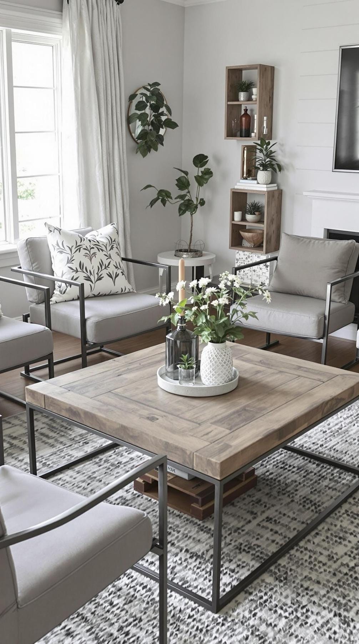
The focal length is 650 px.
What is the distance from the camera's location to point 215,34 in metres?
5.84

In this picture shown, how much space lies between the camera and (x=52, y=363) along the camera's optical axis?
146 inches

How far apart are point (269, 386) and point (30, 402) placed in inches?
37.8

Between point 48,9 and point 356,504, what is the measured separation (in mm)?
4110

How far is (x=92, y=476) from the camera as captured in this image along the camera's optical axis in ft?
9.39

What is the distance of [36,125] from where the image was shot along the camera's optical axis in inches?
201

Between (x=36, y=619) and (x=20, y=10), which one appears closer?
(x=36, y=619)

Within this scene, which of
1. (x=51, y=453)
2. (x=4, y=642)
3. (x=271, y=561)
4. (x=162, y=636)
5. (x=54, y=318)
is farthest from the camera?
(x=54, y=318)

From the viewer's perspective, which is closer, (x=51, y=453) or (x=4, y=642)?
(x=4, y=642)

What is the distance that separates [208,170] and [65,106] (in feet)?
4.48

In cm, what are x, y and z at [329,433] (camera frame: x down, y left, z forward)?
(58, -78, 336)

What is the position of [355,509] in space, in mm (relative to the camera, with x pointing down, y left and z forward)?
(772, -723, 2664)

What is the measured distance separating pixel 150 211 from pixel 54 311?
7.50ft

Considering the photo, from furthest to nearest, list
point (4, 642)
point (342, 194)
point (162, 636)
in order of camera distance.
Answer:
point (342, 194) → point (162, 636) → point (4, 642)

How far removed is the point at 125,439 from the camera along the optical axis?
2242 mm

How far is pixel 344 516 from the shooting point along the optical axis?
261 centimetres

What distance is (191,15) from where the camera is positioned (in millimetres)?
5980

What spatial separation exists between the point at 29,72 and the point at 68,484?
11.4 ft

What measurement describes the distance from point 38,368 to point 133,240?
2098 millimetres

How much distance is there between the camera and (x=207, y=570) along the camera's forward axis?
7.39ft

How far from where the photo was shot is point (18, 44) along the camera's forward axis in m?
4.83

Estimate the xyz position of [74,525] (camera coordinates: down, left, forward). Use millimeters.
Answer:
(545, 281, 1736)

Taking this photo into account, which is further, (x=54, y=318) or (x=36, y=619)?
(x=54, y=318)
